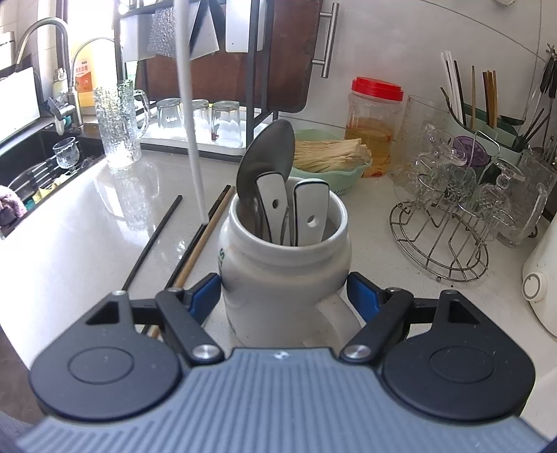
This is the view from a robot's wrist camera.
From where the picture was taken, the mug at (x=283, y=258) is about 106 mm away.
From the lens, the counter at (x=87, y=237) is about 272 mm away.
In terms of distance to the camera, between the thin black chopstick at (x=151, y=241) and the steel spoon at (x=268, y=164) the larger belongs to the thin black chopstick.
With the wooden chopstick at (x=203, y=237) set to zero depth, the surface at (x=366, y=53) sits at 101 mm.
